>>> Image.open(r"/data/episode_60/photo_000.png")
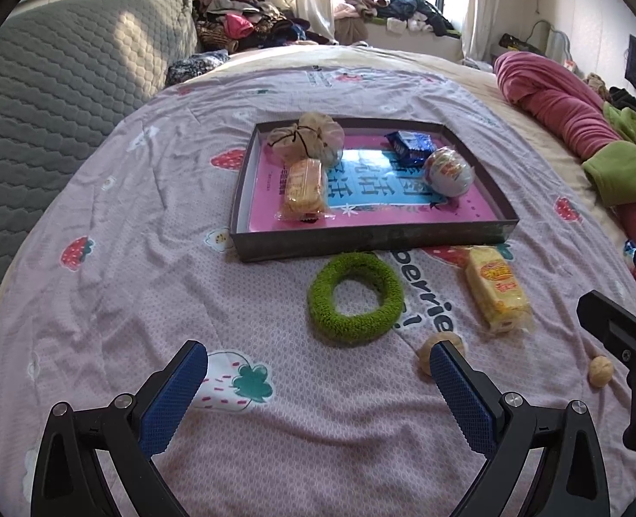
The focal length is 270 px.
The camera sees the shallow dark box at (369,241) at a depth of twenty-four centimetres.
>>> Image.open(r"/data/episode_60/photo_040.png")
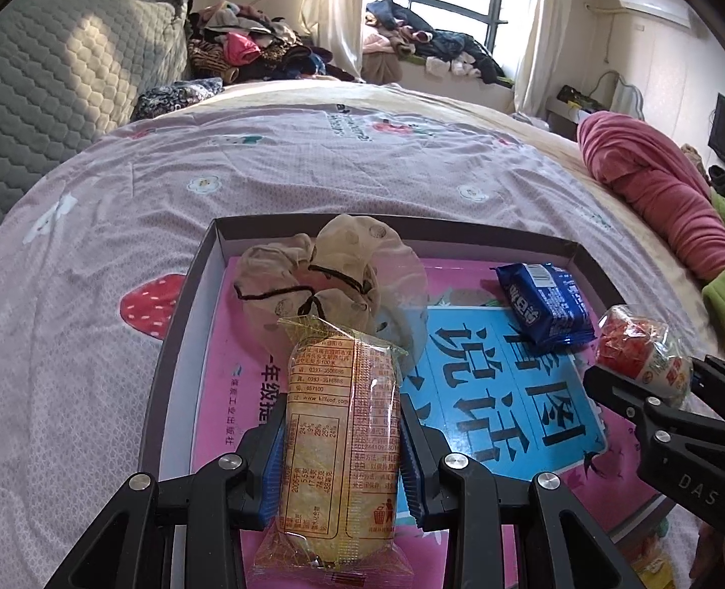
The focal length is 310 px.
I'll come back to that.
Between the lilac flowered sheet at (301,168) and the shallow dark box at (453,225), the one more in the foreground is the shallow dark box.
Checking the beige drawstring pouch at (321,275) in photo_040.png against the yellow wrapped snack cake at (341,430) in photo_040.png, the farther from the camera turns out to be the beige drawstring pouch.
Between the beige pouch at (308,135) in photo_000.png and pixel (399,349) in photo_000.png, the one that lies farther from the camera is the beige pouch at (308,135) in photo_000.png.
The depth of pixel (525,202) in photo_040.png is thirty-two centimetres.
